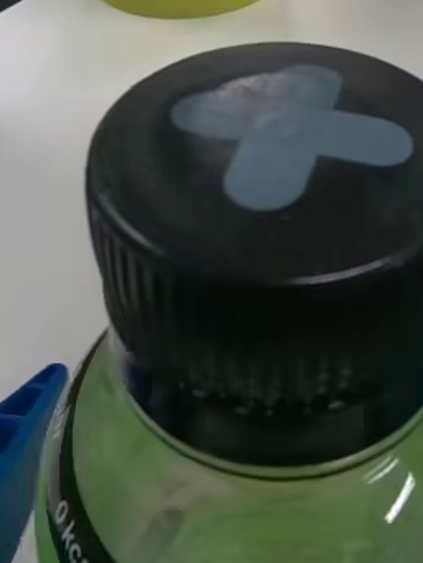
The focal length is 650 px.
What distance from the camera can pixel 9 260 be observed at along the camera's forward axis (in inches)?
13.04

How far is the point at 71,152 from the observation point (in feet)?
1.26

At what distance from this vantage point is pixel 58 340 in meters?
0.30

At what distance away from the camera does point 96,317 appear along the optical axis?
30.4cm

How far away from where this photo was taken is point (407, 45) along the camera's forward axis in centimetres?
43.8

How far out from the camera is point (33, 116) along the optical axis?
41.0 cm

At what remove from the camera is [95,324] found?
0.30 meters

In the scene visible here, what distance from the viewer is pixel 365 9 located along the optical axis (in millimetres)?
477

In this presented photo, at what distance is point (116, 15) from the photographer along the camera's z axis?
0.49 meters
